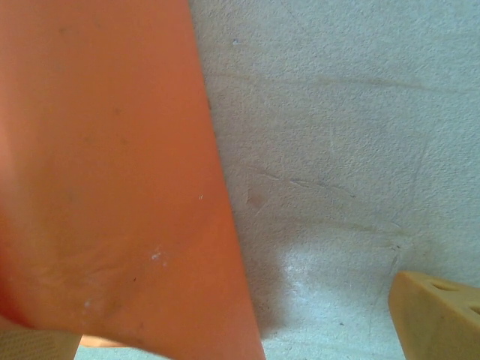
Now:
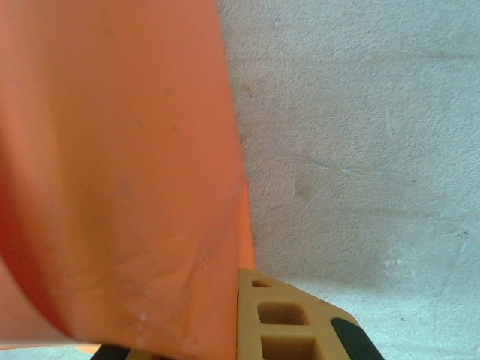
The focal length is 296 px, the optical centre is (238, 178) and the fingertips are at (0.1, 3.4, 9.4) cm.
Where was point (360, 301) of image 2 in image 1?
[304, 304]
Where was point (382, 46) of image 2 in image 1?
[327, 70]
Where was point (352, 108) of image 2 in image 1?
[300, 125]
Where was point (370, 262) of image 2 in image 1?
[313, 269]
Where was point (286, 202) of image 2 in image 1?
[240, 208]
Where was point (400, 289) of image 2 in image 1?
[340, 295]
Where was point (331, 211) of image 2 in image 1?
[280, 219]
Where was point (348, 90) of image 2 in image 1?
[296, 108]
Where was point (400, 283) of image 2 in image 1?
[339, 290]
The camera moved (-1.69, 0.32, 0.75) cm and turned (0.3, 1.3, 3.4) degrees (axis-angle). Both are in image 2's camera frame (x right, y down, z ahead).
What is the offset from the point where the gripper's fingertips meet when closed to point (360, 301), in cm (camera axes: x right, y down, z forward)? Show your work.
Same point in image 1: (304, 304)
Lens distortion: small
Corrected for the turn = (304, 304) rotated by (-0.3, -1.3, -3.4) degrees = (304, 301)
Shift in x = 304 - 360 = -56 px
Pixels from centre = 304 - 238 = 66 px
Depth = (focal length · move right - pixels from centre · move ahead) / shift = (296 · (-1.69) - 66 · 0.75) / (-56) = (-500.24 - 49.5) / (-56) = -549.74 / (-56) = 9.8 cm
Right of the camera = (x - centre x) · depth / focal length = (360 - 238) · 9.8 / 296 = 4.0 cm
Down from the camera = (y - centre y) · depth / focal length = (301 - 178) · 9.8 / 296 = 4.1 cm
Offset = (right, down, depth) - fingertips = (4.0, 4.1, 9.8) - (0.1, 3.4, 9.4) = (3.9, 0.7, 0.4) cm
Would closing now pinch that exact spot? maybe
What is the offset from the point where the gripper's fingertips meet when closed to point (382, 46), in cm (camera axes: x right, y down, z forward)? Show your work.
Same point in image 1: (327, 70)
Lens distortion: small
Corrected for the turn = (327, 70) rotated by (-0.3, -1.3, -3.4) degrees = (313, 68)
Shift in x = 313 - 382 = -69 px
Pixels from centre = 313 - 238 = 75 px
Depth = (focal length · move right - pixels from centre · move ahead) / shift = (296 · (-1.69) - 75 · 0.75) / (-69) = (-500.24 - 56.25) / (-69) = -556.49 / (-69) = 8.1 cm
Right of the camera = (x - centre x) · depth / focal length = (382 - 238) · 8.1 / 296 = 3.9 cm
Down from the camera = (y - centre y) · depth / focal length = (46 - 178) · 8.1 / 296 = -3.6 cm
Offset = (right, down, depth) - fingertips = (3.9, -3.6, 8.1) - (0.1, 3.4, 9.4) = (3.8, -7.0, -1.3) cm
Would closing now pinch that exact spot? no
